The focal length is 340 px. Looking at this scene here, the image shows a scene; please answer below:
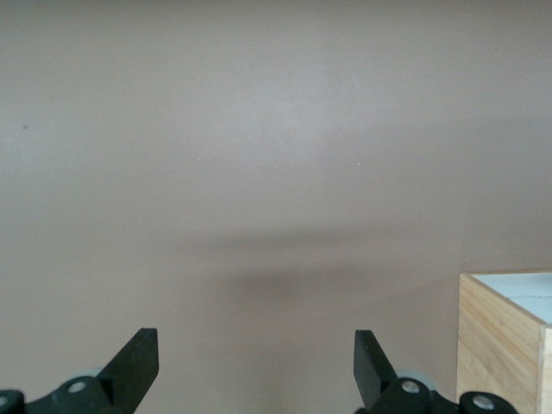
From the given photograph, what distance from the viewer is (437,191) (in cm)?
56.8

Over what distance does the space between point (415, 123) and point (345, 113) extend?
4.62 inches

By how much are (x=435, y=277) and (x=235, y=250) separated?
0.36 m

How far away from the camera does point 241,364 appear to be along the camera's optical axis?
24.55 inches

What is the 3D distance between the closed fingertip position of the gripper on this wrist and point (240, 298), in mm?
455

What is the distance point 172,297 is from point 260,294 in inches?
6.30

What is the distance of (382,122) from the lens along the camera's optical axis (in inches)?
21.78

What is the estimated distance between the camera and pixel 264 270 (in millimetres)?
597

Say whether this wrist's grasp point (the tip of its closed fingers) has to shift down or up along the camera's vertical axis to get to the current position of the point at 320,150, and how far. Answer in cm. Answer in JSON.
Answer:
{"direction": "up", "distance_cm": 16.4}

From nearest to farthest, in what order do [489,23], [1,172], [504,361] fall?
[504,361], [489,23], [1,172]

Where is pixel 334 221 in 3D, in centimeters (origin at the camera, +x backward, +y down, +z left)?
(-58.1, 1.8, -9.6)

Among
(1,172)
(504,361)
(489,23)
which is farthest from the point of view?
(1,172)

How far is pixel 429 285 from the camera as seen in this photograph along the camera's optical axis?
0.59 meters

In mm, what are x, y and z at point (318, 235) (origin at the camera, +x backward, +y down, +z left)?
(-585, 42, -70)

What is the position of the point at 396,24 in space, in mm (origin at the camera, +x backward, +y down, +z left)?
(-528, -297, -187)

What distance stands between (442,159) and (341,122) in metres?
0.18

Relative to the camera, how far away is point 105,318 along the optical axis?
0.62 metres

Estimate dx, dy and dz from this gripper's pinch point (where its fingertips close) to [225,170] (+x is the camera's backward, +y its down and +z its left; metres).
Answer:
(-0.410, -0.131, 0.081)

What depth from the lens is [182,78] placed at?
553 millimetres

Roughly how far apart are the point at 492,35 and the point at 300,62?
308 mm

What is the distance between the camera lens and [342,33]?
53.3 centimetres

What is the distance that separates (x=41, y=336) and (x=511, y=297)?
0.81m

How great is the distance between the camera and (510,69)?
0.53 meters

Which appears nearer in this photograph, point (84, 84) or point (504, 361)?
point (504, 361)

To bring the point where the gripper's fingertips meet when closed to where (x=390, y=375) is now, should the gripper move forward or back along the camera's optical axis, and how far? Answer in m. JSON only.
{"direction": "back", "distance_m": 0.049}

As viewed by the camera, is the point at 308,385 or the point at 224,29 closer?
the point at 224,29

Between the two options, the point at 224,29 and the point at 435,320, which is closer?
the point at 224,29
